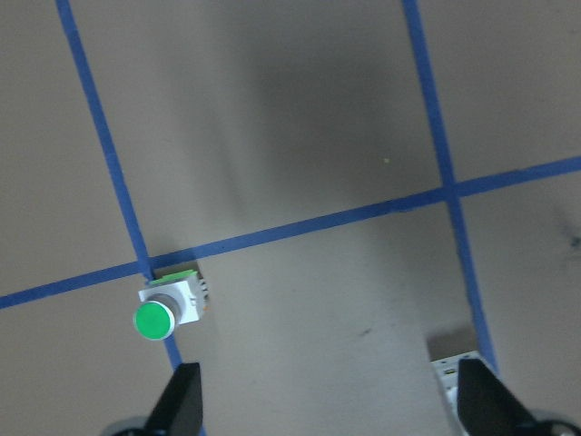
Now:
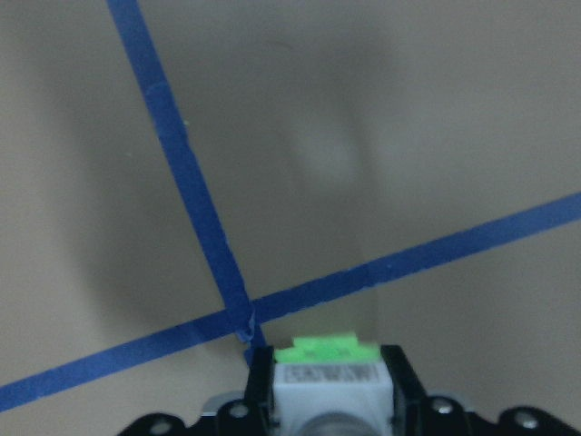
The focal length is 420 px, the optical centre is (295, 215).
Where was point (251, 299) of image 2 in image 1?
[149, 257]
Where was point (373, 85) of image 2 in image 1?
[209, 161]
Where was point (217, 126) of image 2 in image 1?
[137, 174]
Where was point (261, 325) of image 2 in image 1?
[154, 270]
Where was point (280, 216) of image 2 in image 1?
[165, 218]
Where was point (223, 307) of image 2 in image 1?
[136, 260]
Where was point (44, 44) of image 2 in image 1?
[63, 130]
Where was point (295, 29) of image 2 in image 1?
[174, 133]
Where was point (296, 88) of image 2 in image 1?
[174, 159]
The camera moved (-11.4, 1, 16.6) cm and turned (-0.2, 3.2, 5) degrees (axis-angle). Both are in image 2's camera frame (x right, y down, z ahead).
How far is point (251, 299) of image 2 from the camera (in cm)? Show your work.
Match in image 1: (149, 257)
Lens distortion: small
Corrected for the turn = (149, 257) rotated by (0.2, -3.2, -5) degrees = (127, 270)
Disparity in x = 127 - 251 = -124 px
Pixels from centre = 127 - 295 = -168 px
Depth = (focal length * move right - pixels from centre * move ahead) / disparity = (420 * (-11.4) - (-168) * 16.6) / (-124) = (-4788 - (-2788.8)) / (-124) = -1999.2 / (-124) = 16.1 cm
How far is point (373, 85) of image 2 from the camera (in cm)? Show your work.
Match in image 1: (209, 161)
Lens distortion: small
Corrected for the turn = (209, 161) rotated by (0.2, -3.2, -5) degrees = (180, 168)
Disparity in x = 180 - 373 = -193 px
Pixels from centre = 180 - 295 = -115 px
Depth = (focal length * move right - pixels from centre * move ahead) / disparity = (420 * (-11.4) - (-115) * 16.6) / (-193) = (-4788 - (-1909)) / (-193) = -2879 / (-193) = 14.9 cm
